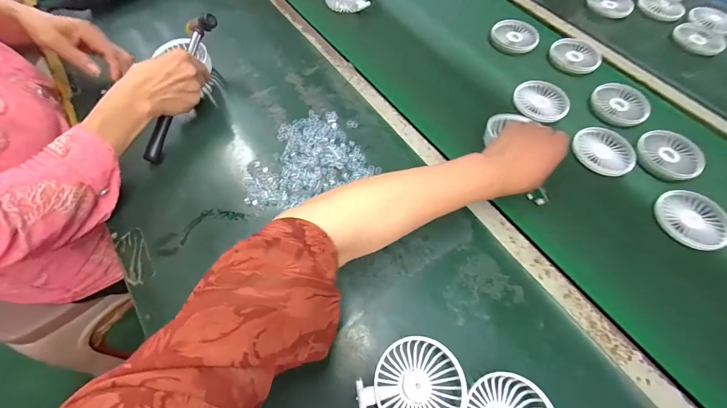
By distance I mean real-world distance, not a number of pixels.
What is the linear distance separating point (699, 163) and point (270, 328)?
63.7cm

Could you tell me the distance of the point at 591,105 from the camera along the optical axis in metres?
0.540

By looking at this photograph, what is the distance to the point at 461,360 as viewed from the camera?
1.142 ft

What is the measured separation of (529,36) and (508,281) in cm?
48.5

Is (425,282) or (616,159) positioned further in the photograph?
(616,159)

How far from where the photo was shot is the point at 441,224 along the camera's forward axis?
0.424m

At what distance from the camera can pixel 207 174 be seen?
455mm

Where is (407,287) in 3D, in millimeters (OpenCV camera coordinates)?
(53, 102, 388)

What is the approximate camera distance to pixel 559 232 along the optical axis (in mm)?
619

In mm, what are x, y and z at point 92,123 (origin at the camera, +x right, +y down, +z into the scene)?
(-328, -97, 384)

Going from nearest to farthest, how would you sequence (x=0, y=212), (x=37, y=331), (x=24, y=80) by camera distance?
(x=0, y=212) → (x=24, y=80) → (x=37, y=331)

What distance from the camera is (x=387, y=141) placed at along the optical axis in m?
0.487

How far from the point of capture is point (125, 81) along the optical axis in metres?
0.404

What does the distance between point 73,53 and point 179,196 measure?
261mm

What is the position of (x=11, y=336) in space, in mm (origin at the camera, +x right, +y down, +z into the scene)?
(-612, 231, 553)

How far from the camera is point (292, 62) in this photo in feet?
1.847

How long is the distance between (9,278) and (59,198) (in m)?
0.230

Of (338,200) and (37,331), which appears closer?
(338,200)

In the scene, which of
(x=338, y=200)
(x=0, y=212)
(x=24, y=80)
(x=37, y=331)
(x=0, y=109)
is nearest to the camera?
(x=338, y=200)

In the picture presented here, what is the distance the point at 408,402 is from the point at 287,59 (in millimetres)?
553

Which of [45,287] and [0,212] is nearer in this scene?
[0,212]

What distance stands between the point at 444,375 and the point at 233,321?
0.251 metres

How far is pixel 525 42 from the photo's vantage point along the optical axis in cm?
60.7
